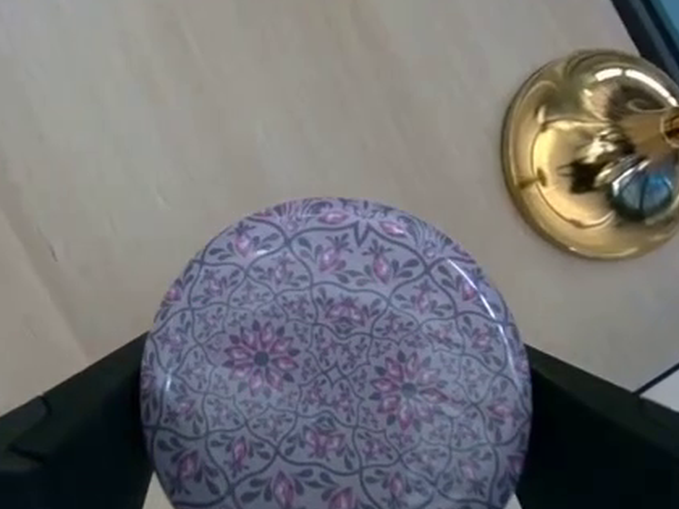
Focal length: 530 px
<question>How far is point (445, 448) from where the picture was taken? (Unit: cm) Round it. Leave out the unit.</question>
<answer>8</answer>
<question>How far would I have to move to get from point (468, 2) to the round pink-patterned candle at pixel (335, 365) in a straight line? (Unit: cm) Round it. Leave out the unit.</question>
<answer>32</answer>
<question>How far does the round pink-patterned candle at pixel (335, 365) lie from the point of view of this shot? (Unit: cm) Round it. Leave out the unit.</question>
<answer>8</answer>
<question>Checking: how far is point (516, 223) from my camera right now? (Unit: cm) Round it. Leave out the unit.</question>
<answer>33</answer>
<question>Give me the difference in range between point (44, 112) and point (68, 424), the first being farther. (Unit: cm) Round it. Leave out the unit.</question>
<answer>21</answer>
